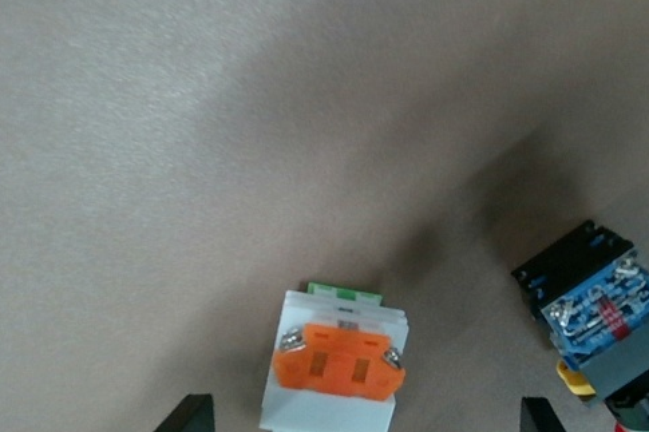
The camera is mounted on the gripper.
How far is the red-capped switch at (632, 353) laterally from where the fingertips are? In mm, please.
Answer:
80 mm right.
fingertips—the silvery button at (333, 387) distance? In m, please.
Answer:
0.023 m.
